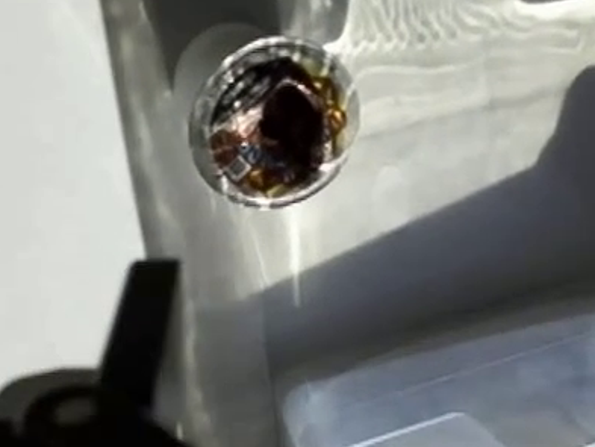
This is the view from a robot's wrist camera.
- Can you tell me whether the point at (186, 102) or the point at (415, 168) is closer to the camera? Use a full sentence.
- Between the point at (186, 102) and the point at (415, 168), the one closer to the camera is the point at (186, 102).
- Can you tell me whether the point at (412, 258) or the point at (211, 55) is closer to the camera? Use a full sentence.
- Between the point at (412, 258) and the point at (211, 55), the one closer to the camera is the point at (211, 55).
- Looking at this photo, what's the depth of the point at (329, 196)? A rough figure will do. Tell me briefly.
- The point at (329, 196) is at a depth of 15 inches.
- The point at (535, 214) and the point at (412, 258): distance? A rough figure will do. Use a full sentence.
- A straight line from the point at (535, 214) to the point at (412, 258) would be 2 inches long.
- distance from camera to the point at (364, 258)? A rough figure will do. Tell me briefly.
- The camera depth at the point at (364, 258) is 15 inches.
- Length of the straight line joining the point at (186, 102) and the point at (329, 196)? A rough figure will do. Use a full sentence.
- The actual distance between the point at (186, 102) and the point at (329, 196) is close to 3 inches.
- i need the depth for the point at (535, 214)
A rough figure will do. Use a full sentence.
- The estimated depth of the point at (535, 214) from the camera is 16 inches.
